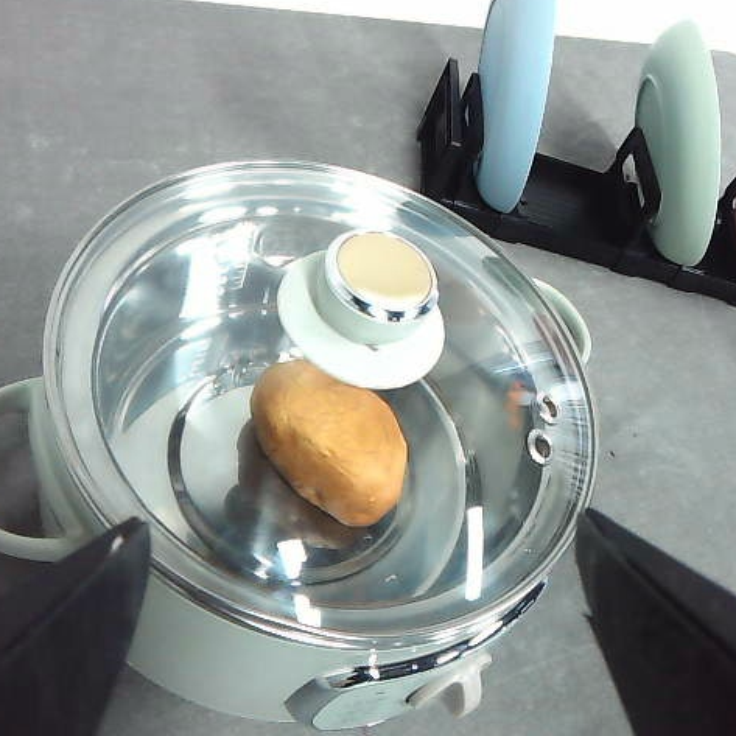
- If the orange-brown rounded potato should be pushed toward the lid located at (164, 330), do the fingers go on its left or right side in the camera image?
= right
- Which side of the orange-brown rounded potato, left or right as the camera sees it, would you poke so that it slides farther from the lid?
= left
